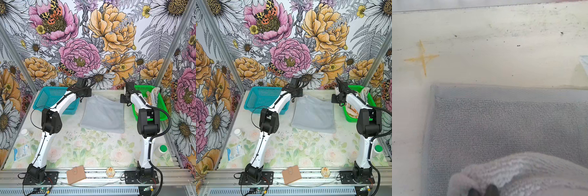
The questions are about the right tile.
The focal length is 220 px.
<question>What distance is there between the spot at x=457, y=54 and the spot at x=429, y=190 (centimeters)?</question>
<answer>13 centimetres</answer>
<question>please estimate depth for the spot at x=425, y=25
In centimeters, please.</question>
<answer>23 centimetres</answer>
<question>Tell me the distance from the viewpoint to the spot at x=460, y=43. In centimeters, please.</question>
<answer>23 centimetres</answer>
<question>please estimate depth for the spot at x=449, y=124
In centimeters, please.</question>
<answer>22 centimetres</answer>
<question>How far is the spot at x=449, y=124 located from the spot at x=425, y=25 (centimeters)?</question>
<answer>10 centimetres</answer>
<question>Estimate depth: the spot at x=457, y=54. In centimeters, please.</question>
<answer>23 centimetres</answer>
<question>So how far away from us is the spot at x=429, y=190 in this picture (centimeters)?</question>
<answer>20 centimetres</answer>
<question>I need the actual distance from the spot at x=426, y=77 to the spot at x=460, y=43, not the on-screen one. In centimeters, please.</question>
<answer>5 centimetres</answer>
